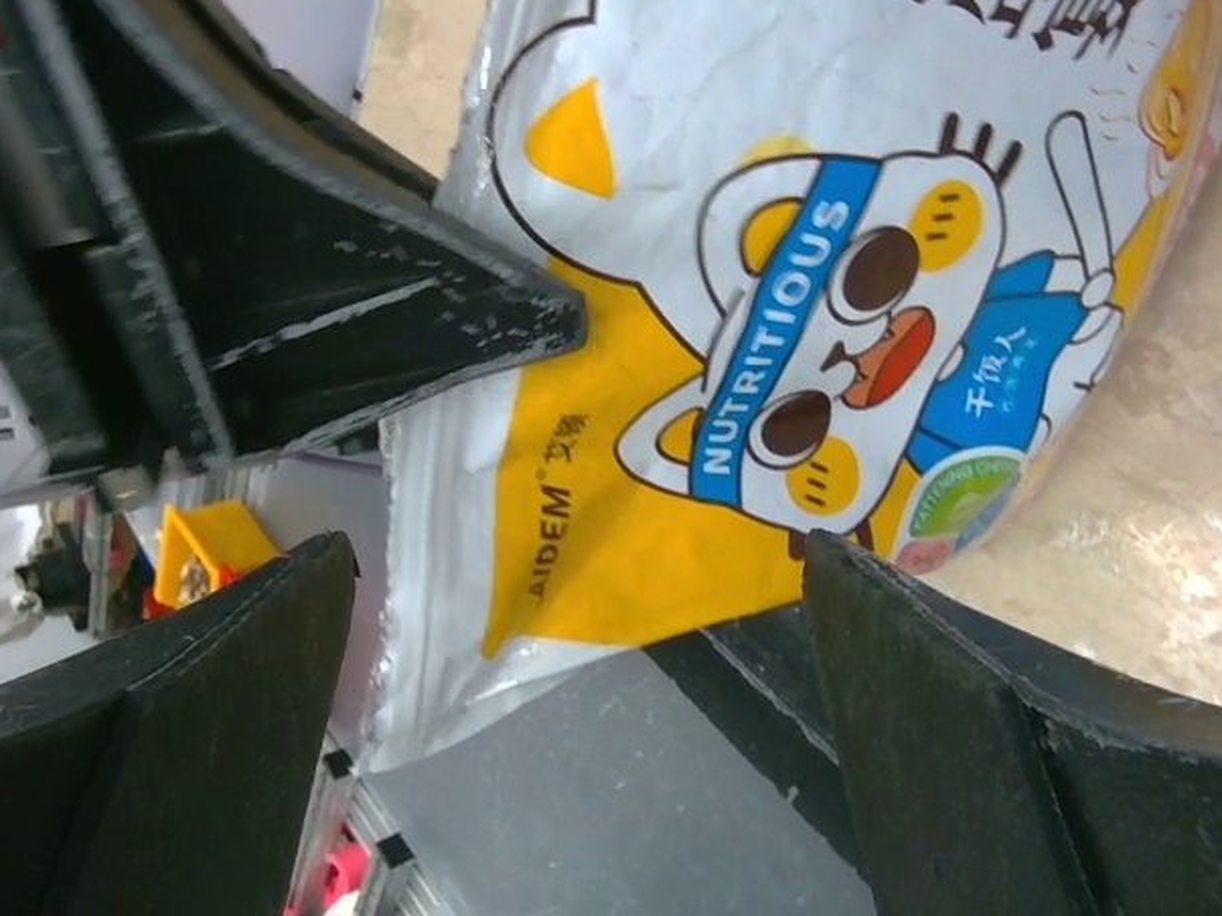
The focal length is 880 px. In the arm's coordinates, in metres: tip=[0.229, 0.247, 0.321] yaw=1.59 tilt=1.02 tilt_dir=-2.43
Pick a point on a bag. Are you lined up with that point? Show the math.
Bag: at (846, 155)
Spot straight below the gripper: (990, 486)
Offset right in the image ≈ 0.003 m
Offset up in the image ≈ 0.085 m
Image right, in the arm's axes = (cos(yaw), sin(yaw)) = (cos(1.59), sin(1.59)) = (-0.019, 1.000)
Image up, in the arm's axes = (-sin(yaw), cos(yaw)) = (-1.000, -0.019)
Move = offset right × image right + offset up × image up = 0.003 × (-0.019, 1.000) + 0.085 × (-1.000, -0.019) = (-0.085, 0.001) m
Goal = tip + move = (0.229, 0.247) + (-0.085, 0.001) = (0.144, 0.248) m
Distance to move = √((-0.085)² + 0.001²) = 0.085 m
Lined up (within 0.02 m)? 0.085 ≥ 0.02, so no
